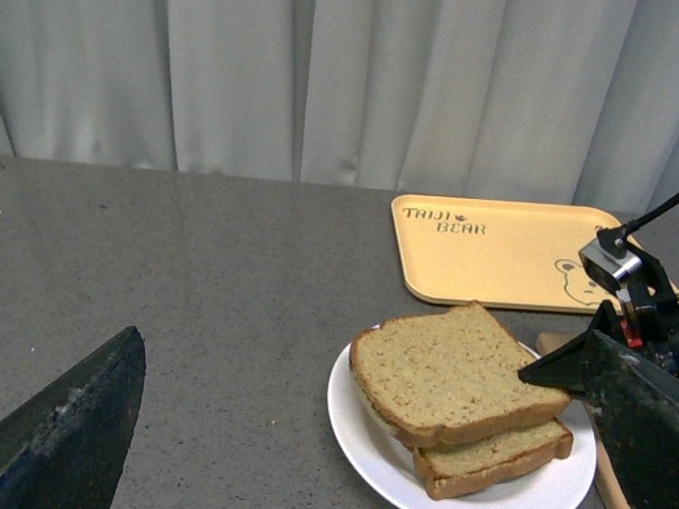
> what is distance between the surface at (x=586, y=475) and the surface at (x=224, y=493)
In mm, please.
About 249 millimeters
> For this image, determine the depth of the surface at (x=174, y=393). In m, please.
About 0.423 meters
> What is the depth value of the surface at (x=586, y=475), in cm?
About 36.5 centimeters
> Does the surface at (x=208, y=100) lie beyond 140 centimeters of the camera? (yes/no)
No
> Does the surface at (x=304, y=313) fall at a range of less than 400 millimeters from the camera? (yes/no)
No
